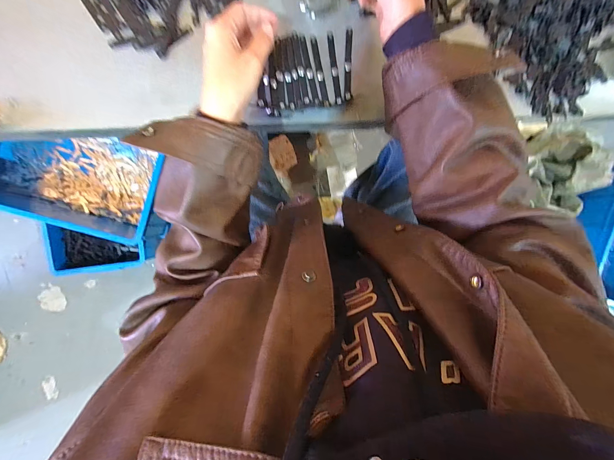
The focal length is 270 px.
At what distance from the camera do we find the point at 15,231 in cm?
111.9

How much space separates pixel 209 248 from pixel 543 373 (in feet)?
0.87

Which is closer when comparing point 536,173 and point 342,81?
point 342,81

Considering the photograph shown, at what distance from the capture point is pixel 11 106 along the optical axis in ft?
1.05

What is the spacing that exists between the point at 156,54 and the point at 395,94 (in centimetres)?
28.8

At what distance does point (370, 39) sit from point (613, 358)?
392 millimetres

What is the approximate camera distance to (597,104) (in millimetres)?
403

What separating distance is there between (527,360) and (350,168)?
933 mm

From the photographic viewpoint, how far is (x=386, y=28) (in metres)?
0.28

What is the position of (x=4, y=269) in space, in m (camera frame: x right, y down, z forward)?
(-1.224, 0.161, 1.093)

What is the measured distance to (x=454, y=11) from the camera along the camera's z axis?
1.185 feet

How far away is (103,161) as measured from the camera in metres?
0.89

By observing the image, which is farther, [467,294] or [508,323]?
[467,294]

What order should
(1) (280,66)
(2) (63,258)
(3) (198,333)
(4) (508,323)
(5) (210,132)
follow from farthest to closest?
1. (2) (63,258)
2. (1) (280,66)
3. (5) (210,132)
4. (3) (198,333)
5. (4) (508,323)

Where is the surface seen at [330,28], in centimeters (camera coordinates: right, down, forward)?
(3.0, -25.8, 34.5)

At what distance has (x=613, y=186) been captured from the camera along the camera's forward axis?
1076 mm

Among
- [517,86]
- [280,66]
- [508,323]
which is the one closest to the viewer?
[508,323]

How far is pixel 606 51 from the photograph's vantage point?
15.19 inches

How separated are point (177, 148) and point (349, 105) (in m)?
0.23

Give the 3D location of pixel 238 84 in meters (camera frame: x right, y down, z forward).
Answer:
(-0.062, -0.130, 0.243)

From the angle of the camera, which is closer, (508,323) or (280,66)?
(508,323)

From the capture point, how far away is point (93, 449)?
0.14 m

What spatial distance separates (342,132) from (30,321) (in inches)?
57.68
